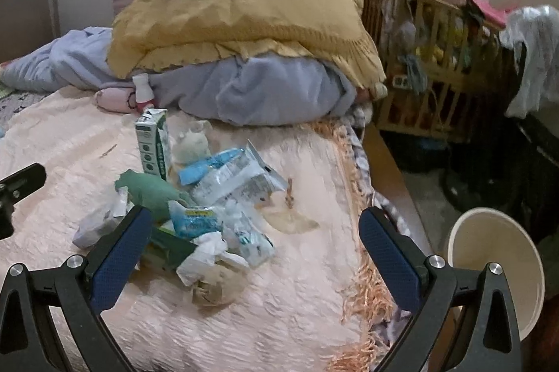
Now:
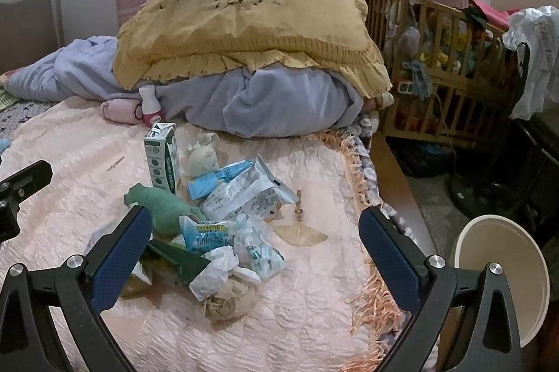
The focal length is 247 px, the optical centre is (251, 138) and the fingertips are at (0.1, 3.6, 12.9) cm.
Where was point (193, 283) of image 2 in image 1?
[180, 267]
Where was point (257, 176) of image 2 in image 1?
[247, 162]
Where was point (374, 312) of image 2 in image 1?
[366, 302]
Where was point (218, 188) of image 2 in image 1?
[208, 175]
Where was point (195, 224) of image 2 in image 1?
[183, 208]
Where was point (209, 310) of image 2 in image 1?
[196, 295]
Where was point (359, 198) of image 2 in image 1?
[351, 187]
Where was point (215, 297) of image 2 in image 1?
[202, 281]
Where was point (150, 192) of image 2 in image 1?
[141, 178]
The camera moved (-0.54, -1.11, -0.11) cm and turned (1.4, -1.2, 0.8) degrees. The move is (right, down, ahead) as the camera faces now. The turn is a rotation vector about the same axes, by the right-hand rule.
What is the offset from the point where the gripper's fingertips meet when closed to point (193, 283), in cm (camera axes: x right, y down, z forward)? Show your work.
In image 1: (180, 267)
Lens distortion: too large to triangulate
Estimated depth ~ 19.7 cm
Right of the camera ~ -5.4 cm
Down from the camera ~ 13.5 cm
Offset = (right, down, depth) - fingertips = (-5.4, 13.5, 19.7) - (0.1, 3.6, 12.9) = (-5.5, 9.9, 6.8) cm
Between the fingers? no
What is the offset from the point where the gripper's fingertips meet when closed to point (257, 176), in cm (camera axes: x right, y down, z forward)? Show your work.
In image 1: (247, 162)
Lens distortion: small
Corrected for the turn = (247, 162) rotated by (-1.4, 1.2, -0.8) degrees = (253, 168)
Parallax in y = 168 - 176 = -8 px, too small to triangulate
Estimated depth ~ 32.6 cm
Right of the camera = (x - centre x) * depth / focal length = (257 - 251) * 32.6 / 247 = 0.8 cm
Down from the camera = (y - centre y) * depth / focal length = (176 - 138) * 32.6 / 247 = 5.0 cm
Offset = (right, down, depth) - fingertips = (0.8, 5.0, 32.6) - (0.1, 3.6, 12.9) = (0.7, 1.4, 19.7) cm
Between the fingers? no
